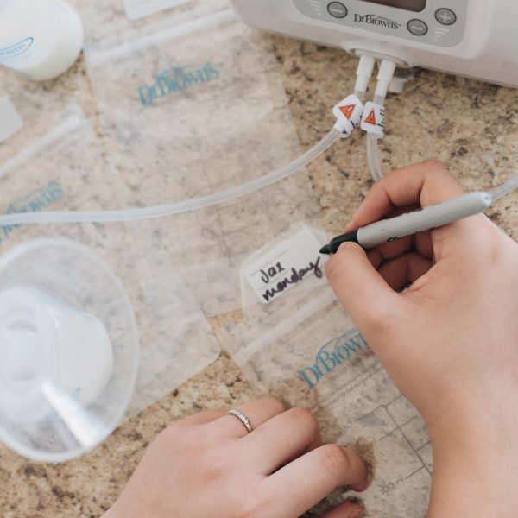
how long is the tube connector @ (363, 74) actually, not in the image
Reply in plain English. The length of the tube connector @ (363, 74) is about 3.2 cm.
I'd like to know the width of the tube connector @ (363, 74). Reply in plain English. The estimated width of the tube connector @ (363, 74) is 1.2 cm.
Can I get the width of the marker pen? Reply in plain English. Edge to edge, the marker pen spans 1.3 cm.
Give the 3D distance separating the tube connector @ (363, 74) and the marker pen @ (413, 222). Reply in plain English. Going straight from the tube connector @ (363, 74) to the marker pen @ (413, 222) covers 15.6 cm.
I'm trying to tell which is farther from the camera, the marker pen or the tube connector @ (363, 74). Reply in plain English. Of the pair the marker pen and the tube connector @ (363, 74), the one farther out is the tube connector.
